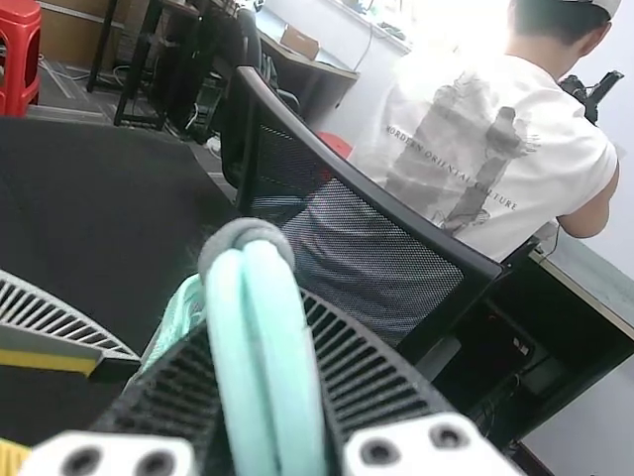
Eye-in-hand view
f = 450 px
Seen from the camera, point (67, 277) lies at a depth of 16 in.
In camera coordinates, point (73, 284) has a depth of 16 in.
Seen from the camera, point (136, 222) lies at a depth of 20 in.
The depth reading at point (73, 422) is 13 in.
